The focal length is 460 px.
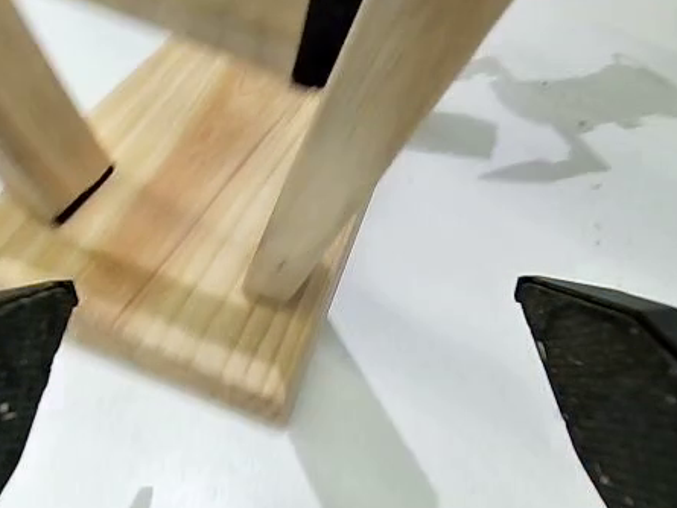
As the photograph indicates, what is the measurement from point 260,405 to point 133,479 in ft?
0.16

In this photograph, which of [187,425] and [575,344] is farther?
[187,425]

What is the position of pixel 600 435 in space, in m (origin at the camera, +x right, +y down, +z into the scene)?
(0.041, 0.029, 0.072)

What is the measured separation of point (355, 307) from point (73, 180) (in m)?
0.13

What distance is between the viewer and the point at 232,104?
25.9cm

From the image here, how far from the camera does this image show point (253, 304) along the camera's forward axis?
0.18 m

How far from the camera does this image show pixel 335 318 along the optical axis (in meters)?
0.20

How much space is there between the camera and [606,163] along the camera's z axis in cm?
30.2

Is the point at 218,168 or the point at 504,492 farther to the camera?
the point at 218,168

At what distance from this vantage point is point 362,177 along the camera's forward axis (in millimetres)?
111

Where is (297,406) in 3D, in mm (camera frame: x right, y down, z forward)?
(-16, 59, 174)

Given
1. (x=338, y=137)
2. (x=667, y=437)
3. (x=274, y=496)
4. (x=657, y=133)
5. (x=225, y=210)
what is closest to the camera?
(x=667, y=437)

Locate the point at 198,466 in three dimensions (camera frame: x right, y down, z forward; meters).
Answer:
(-0.049, 0.074, 0.155)

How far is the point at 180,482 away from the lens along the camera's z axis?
0.15 m

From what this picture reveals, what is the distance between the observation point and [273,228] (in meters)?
0.14

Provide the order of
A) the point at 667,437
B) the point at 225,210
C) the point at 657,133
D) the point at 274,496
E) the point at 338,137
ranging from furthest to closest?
the point at 657,133, the point at 225,210, the point at 274,496, the point at 338,137, the point at 667,437

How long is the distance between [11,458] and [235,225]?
0.457 feet

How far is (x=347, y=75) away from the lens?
0.290 ft

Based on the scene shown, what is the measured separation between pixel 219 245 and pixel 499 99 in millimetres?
238

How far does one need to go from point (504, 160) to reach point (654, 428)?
0.25 metres

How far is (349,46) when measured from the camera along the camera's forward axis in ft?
0.28

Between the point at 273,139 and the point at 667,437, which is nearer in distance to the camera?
the point at 667,437
